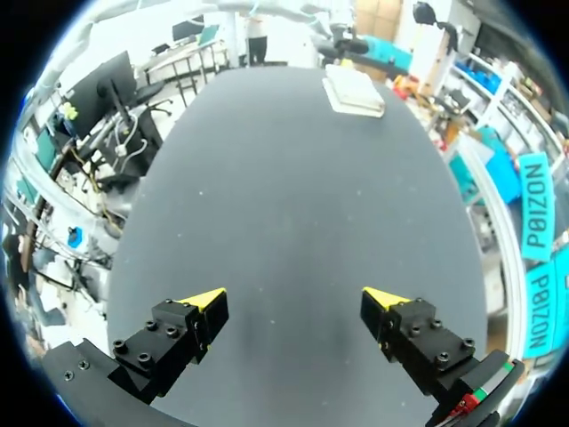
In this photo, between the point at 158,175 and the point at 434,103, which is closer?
the point at 158,175

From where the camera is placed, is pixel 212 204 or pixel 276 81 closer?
pixel 212 204

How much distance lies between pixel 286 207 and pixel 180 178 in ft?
0.631

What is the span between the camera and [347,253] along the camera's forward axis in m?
0.240

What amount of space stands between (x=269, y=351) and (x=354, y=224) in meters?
0.201

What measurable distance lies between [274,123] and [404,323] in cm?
39.5

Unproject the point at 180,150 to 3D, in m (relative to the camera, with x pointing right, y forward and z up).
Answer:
(-0.228, 0.309, 0.141)

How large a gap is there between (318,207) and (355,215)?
0.055 metres

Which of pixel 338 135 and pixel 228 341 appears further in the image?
pixel 338 135

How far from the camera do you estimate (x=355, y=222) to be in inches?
10.30

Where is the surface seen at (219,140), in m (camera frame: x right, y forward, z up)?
(-0.145, 0.322, 0.156)

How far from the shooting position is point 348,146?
13.29 inches

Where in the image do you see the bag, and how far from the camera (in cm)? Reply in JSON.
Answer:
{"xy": [355, 92], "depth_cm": 38.7}

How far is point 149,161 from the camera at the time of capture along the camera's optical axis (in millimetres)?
933

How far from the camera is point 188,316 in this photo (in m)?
0.066

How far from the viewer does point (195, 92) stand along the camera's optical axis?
4.315 ft

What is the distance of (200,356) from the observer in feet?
0.217

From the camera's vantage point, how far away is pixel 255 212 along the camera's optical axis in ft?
0.843
